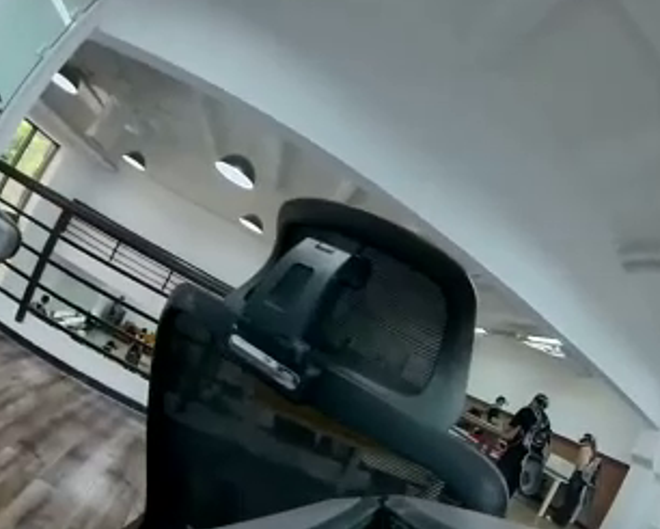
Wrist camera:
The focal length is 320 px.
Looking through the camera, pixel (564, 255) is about 2.8 m away.
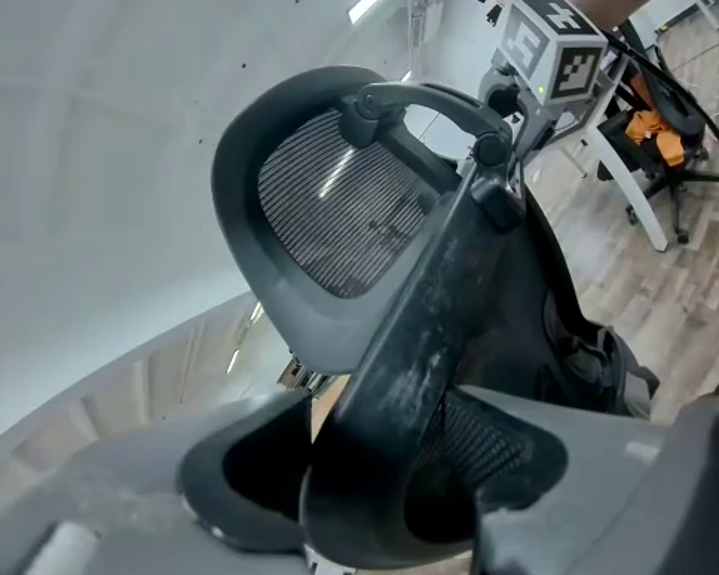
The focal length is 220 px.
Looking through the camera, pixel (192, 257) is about 2.6 m away.
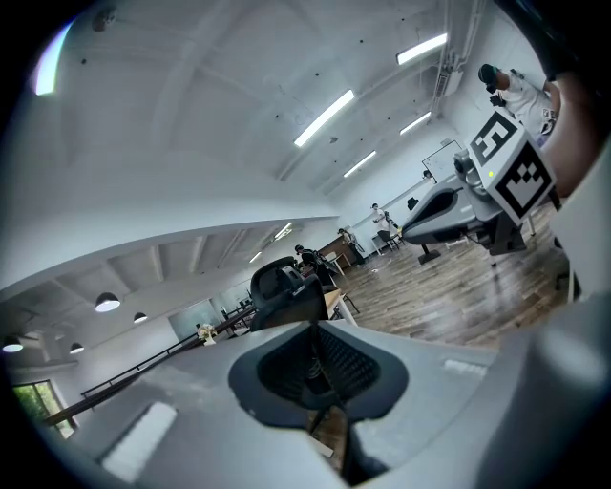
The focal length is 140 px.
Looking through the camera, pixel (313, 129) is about 1.8 m away.
